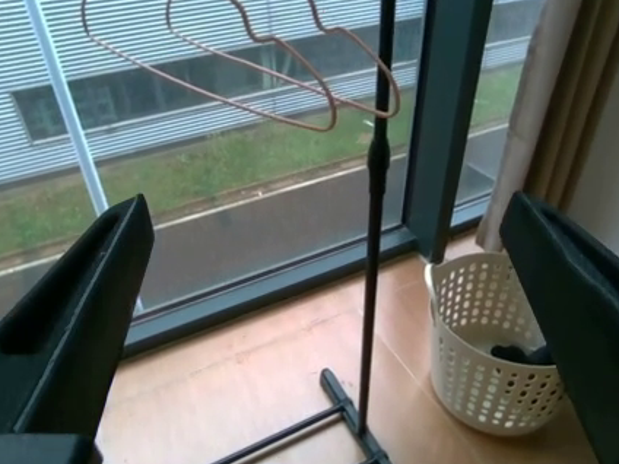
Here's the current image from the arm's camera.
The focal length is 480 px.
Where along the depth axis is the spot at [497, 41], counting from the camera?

about 5 ft

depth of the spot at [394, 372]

about 4 ft

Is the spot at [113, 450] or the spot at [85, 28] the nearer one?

the spot at [85, 28]

